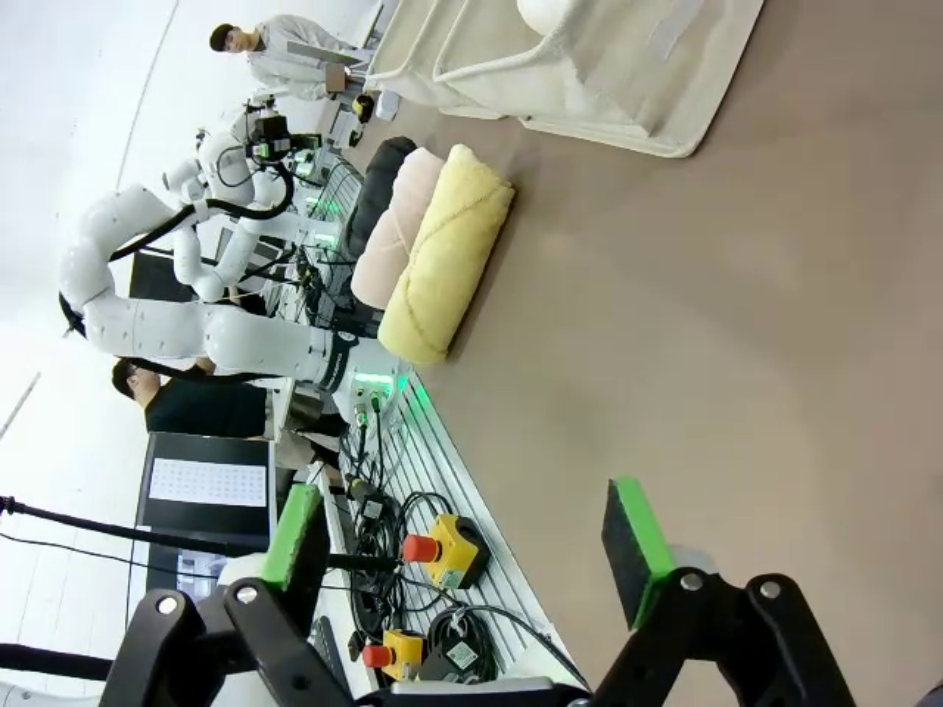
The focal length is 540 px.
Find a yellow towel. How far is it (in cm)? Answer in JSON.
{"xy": [466, 214], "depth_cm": 50.4}
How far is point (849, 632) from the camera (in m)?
0.173
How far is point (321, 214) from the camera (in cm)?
259.0
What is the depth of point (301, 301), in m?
2.457
